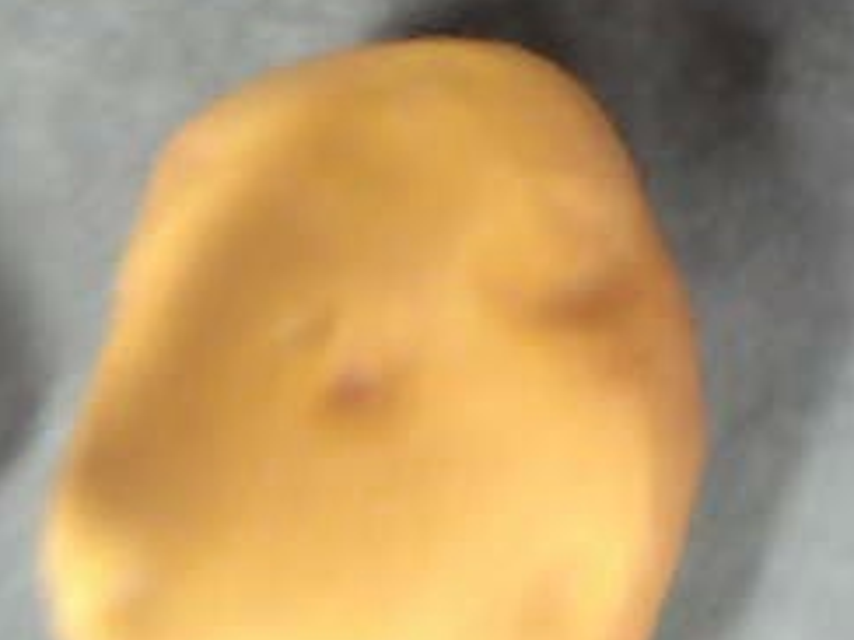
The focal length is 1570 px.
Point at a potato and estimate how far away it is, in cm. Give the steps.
Pixel: (383, 477)
Edges: (87, 391), (673, 570)
Size in the image = √((673 − 87)² + (570 − 391)²) = 613 px
True size ≈ 5.9 cm
Distance = focal length × true size ÷ size in the image = 1570 × 5.9 ÷ 613 = 15.1 cm
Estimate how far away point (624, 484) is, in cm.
14.2
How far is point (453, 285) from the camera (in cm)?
13.9
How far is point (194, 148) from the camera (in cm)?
15.8
